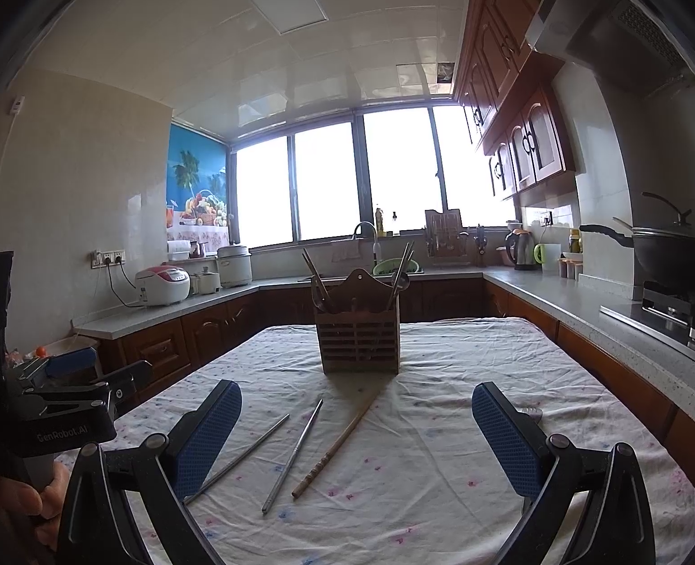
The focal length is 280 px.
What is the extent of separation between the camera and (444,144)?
2.12 meters

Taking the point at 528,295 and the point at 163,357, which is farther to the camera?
the point at 163,357

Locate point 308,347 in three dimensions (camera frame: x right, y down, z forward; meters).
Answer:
(-0.094, 0.156, 0.654)

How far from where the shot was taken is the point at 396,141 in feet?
7.29

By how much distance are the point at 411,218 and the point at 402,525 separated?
227.2cm

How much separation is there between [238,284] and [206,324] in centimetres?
64.3

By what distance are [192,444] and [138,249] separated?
188.6 centimetres

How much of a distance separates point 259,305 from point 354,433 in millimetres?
1647

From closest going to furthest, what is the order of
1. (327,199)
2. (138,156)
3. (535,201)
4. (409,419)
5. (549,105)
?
(409,419) → (549,105) → (138,156) → (535,201) → (327,199)

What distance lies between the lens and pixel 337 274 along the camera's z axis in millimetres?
2220

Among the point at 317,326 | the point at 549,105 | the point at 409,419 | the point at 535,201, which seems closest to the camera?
the point at 409,419

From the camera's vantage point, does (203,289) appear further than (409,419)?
Yes

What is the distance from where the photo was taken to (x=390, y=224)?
85.20 inches

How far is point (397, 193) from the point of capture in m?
2.27

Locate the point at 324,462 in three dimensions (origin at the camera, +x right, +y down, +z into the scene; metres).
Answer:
(-0.026, 0.192, 0.253)

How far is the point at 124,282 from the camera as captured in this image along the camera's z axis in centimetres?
127.7

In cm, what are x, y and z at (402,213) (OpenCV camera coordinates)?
(45.6, -58.4, 227.0)

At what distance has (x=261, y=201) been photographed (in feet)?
8.51

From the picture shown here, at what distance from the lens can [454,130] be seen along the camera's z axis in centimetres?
207.0

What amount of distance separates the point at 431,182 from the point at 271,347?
203.0 cm

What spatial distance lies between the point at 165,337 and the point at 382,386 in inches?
42.34

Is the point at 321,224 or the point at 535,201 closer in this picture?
the point at 535,201

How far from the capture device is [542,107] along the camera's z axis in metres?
0.81
